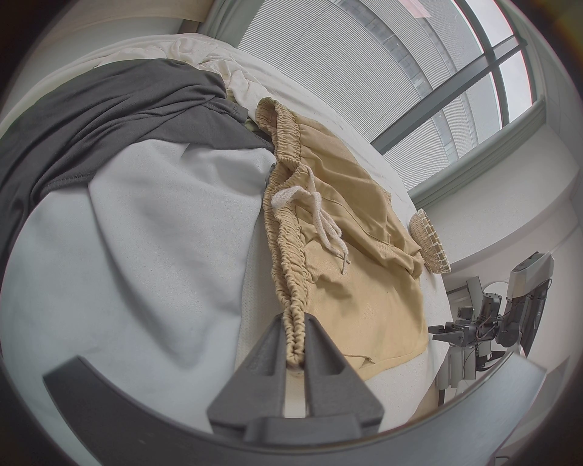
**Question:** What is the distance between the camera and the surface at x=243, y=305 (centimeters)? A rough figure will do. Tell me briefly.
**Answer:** It's 11 cm away.

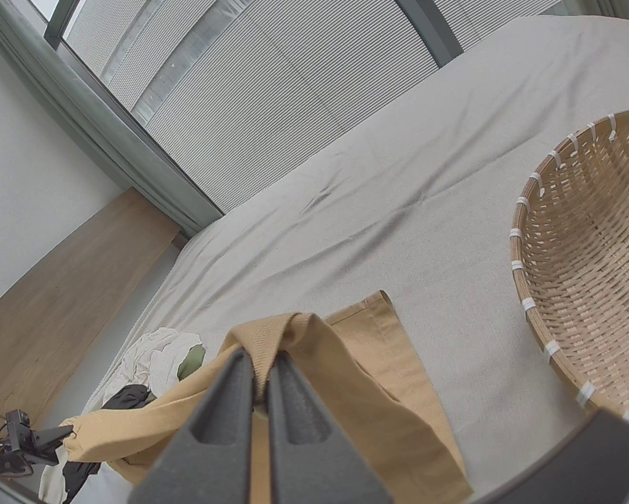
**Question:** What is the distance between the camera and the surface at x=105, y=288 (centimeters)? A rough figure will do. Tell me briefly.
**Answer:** It's 81 cm away.

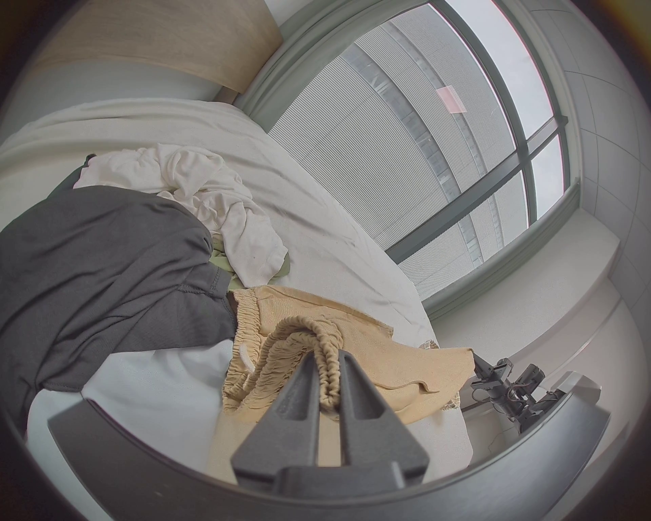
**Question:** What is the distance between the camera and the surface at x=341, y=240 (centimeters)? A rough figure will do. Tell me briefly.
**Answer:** It's 64 cm away.

